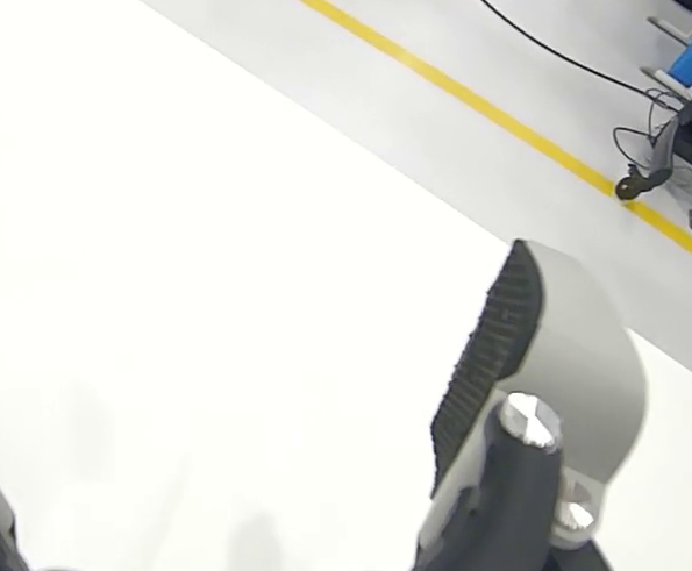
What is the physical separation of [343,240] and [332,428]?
0.120m

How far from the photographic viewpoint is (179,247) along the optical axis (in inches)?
11.63

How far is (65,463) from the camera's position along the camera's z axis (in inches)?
8.48

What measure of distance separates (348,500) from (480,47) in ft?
6.997

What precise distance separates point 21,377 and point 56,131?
15.3 centimetres

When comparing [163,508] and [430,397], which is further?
[430,397]

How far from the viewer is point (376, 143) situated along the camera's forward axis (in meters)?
1.563

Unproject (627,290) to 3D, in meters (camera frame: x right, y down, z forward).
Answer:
(0.714, 0.004, 1.642)

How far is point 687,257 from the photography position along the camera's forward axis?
1872 millimetres

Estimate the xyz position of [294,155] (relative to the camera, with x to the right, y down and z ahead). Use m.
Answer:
(-0.030, -0.088, 0.373)

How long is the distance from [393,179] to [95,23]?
9.35 inches

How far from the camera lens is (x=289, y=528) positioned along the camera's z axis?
0.820 ft

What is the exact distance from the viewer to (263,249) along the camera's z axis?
321 mm

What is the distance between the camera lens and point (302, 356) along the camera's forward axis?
298 mm

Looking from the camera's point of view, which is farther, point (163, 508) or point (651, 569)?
point (651, 569)

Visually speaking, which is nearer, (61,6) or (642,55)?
(61,6)

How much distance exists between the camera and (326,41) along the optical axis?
1739 mm

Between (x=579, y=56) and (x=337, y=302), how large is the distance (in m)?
2.458

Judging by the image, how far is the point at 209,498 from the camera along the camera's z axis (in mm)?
239

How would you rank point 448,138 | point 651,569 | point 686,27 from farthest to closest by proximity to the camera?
1. point 686,27
2. point 448,138
3. point 651,569

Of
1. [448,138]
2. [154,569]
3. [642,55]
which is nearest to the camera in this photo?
[154,569]

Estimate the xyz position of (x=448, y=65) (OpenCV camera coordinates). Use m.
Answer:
(0.347, -0.738, 1.949)

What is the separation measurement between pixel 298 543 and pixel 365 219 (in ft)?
0.653
